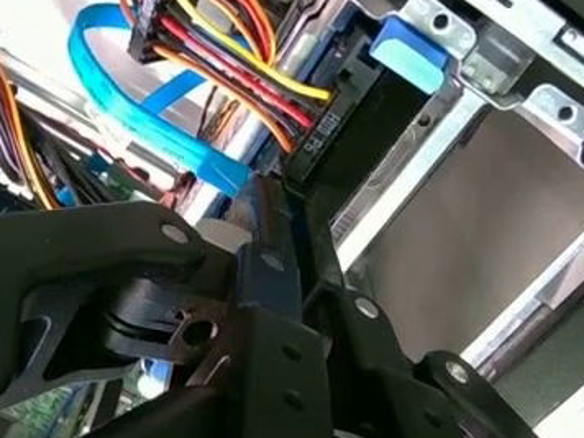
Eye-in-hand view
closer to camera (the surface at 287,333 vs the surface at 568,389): the surface at 287,333
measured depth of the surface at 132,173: 10.7 in
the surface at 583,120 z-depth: 6.0 in
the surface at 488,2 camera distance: 5.3 in
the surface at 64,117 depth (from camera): 12.0 in
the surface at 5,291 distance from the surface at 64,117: 9.6 in
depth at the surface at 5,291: 3.1 in
